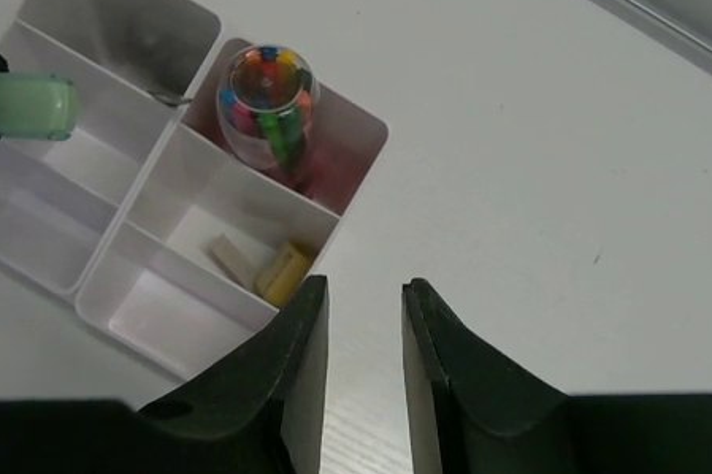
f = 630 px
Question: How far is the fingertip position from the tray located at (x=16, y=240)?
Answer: 31 cm.

